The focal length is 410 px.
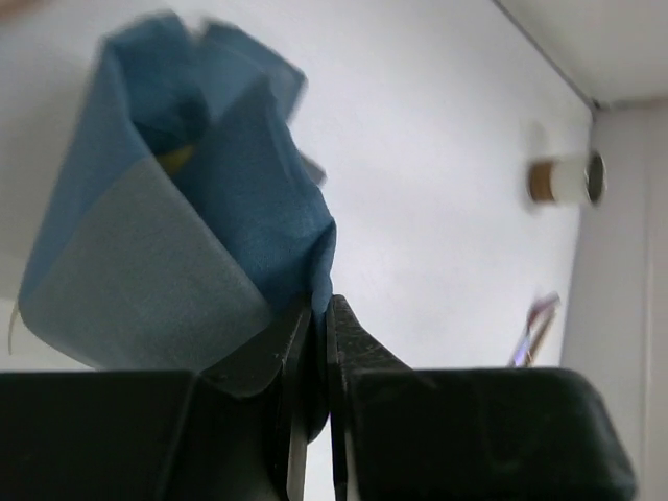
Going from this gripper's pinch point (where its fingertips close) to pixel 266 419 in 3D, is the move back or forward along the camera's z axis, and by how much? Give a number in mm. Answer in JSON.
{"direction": "back", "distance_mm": 93}

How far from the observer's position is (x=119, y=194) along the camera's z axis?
143mm

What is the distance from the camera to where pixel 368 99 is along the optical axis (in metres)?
0.392

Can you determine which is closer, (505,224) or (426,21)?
(426,21)

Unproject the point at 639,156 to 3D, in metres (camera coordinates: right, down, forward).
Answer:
(0.579, -0.192, 0.773)

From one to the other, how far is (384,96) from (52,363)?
35.2 centimetres

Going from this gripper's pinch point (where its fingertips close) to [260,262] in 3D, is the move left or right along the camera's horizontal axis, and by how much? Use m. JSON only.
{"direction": "left", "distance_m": 0.020}

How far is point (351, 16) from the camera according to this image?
0.372 metres

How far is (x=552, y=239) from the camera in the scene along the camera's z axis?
688mm

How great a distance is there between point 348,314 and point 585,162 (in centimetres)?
56.7

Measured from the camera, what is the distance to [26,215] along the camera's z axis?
0.744ft

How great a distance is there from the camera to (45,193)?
9.13 inches

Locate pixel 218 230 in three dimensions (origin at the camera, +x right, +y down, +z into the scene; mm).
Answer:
(-42, -9, 144)

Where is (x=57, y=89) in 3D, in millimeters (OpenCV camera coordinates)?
(-161, -96, 232)

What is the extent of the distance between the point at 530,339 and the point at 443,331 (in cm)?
24.9

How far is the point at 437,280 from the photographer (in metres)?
0.483

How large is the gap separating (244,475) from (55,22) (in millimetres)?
280

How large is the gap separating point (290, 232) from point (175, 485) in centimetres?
11.2

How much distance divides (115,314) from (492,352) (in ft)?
1.788

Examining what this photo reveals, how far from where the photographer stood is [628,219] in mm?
770

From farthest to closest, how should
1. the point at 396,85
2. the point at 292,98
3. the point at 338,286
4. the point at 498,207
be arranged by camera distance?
the point at 498,207, the point at 396,85, the point at 338,286, the point at 292,98

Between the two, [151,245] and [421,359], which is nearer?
[151,245]

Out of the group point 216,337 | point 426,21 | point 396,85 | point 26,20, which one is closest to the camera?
point 216,337

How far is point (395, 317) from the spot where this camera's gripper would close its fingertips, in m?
0.300

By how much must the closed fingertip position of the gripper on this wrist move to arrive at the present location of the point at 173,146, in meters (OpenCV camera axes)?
(-0.088, -0.080, 0.085)

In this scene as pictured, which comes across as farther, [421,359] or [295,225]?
[421,359]

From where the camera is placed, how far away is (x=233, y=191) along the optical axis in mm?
149
